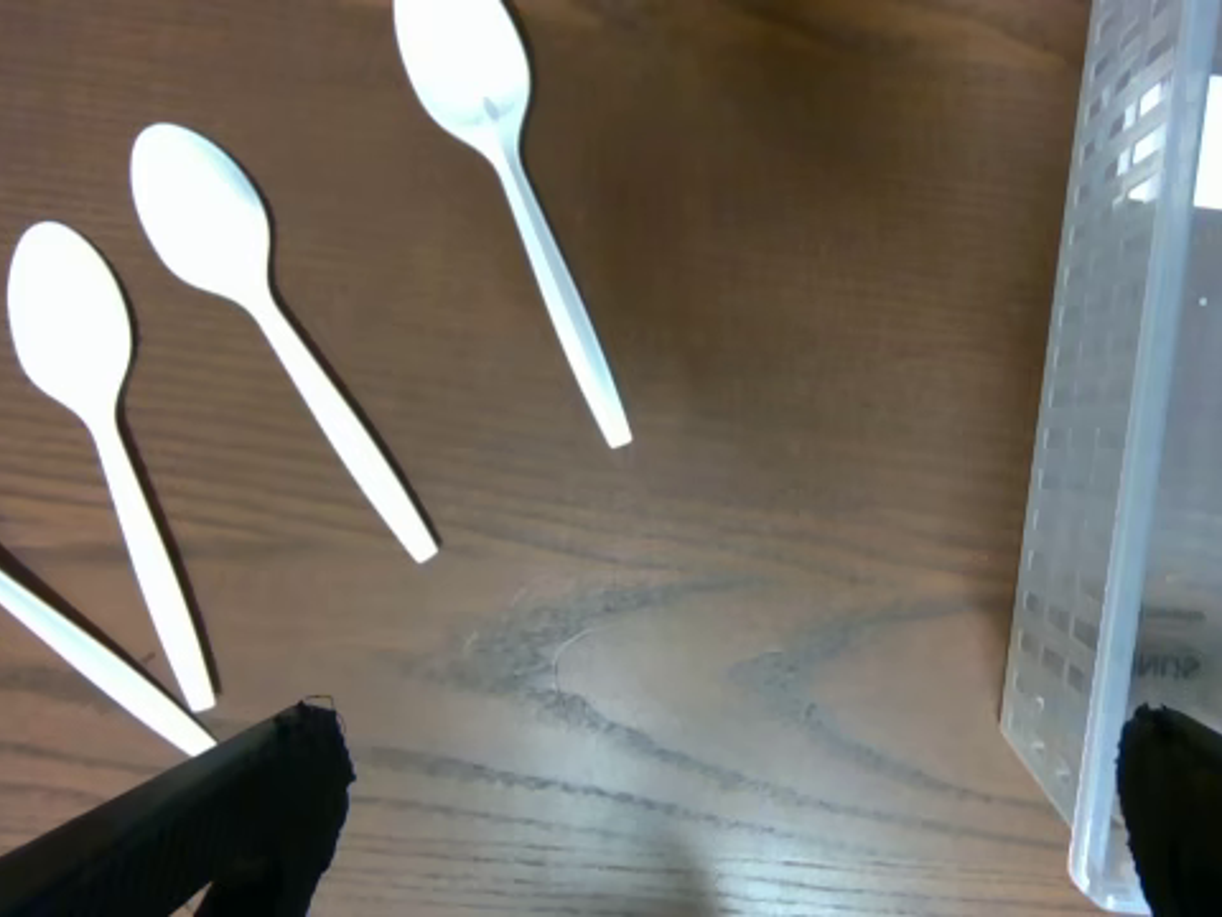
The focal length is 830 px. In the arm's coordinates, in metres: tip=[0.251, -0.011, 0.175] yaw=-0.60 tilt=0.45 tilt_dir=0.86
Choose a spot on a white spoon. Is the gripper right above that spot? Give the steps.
White spoon: at (70, 314)
Where the gripper would land: (691, 552)
Error right in the picture: about -0.207 m
Error up in the picture: about 0.078 m
Picture right, in the arm's axes = (cos(yaw), sin(yaw)) = (cos(-0.60), sin(-0.60)) = (0.825, -0.565)
Picture up, in the arm's axes = (-sin(yaw), cos(yaw)) = (0.565, 0.825)
Move = error right * picture right + error up * picture up = -0.207 * (0.825, -0.565) + 0.078 * (0.565, 0.825) = (-0.127, 0.181) m
New position = tip + move = (0.251, -0.011) + (-0.127, 0.181) = (0.124, 0.170) m
Distance to move = sqrt((-0.127)^2 + 0.181^2) = 0.221 m
Lined up (within 0.02 m)? 0.221 >= 0.02, so no
